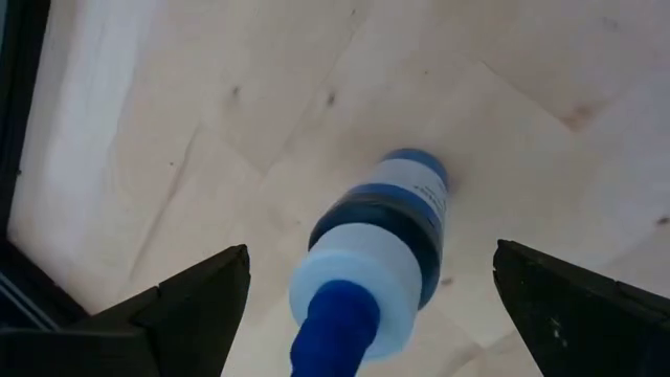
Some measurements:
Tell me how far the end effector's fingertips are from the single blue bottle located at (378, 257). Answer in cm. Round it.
Around 3 cm to the single blue bottle located at (378, 257).
